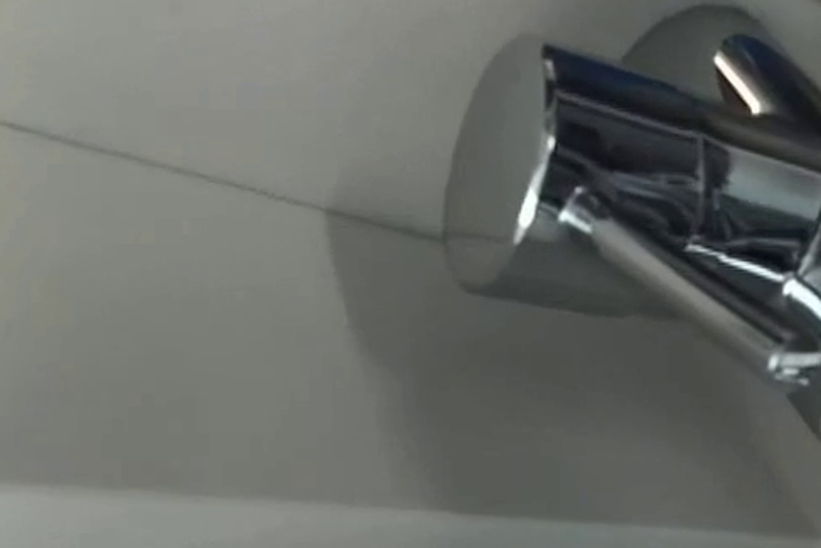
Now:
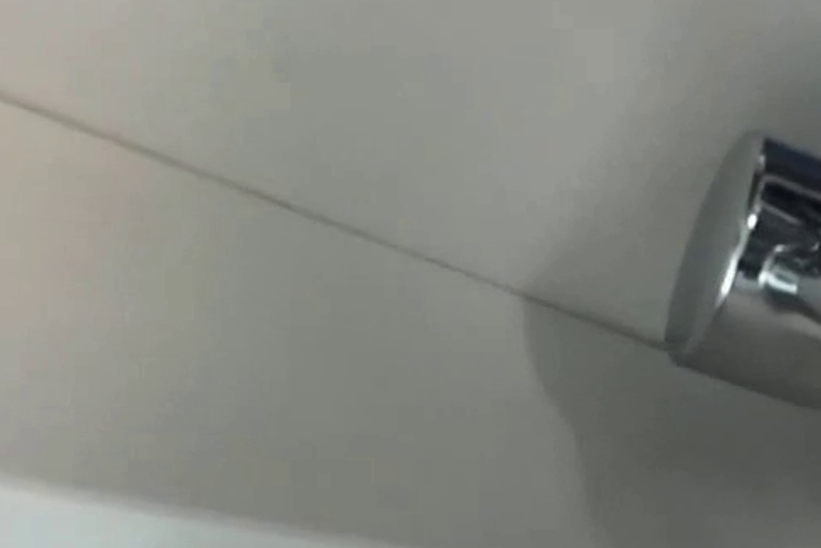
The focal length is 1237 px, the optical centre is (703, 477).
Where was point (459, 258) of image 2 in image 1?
[232, 170]
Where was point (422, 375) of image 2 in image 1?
[180, 301]
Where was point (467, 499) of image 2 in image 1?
[224, 432]
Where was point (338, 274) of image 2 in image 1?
[85, 197]
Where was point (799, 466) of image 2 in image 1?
[622, 362]
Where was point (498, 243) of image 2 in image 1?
[273, 151]
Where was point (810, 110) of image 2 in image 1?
out of view
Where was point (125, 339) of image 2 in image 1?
out of view
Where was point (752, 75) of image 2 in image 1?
out of view
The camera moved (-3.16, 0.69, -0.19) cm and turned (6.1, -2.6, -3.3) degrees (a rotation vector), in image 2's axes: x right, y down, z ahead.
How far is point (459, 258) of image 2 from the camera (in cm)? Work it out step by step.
Match in image 1: (232, 170)
Lens distortion: small
Without the rotation = (232, 170) rotated by (-6.1, 2.6, 3.3) degrees = (318, 286)
Parallax in x = 318 - 459 = -141 px
Pixels from centre = 318 - 703 = -385 px
Depth = (focal length * move right - pixels from centre * move ahead) / parallax = (1237 * (-3.16) - (-385) * (-0.19)) / (-141) = (-3908.92 - 73.15) / (-141) = -3982.07 / (-141) = 28.2 cm
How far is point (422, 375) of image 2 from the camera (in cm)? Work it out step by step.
Match in image 1: (180, 301)
Lens distortion: small
Without the rotation = (180, 301) rotated by (-6.1, 2.6, 3.3) degrees = (257, 408)
Parallax in x = 257 - 422 = -165 px
Pixels from centre = 257 - 703 = -446 px
Depth = (focal length * move right - pixels from centre * move ahead) / parallax = (1237 * (-3.16) - (-446) * (-0.19)) / (-165) = (-3908.92 - 84.74) / (-165) = -3993.66 / (-165) = 24.2 cm
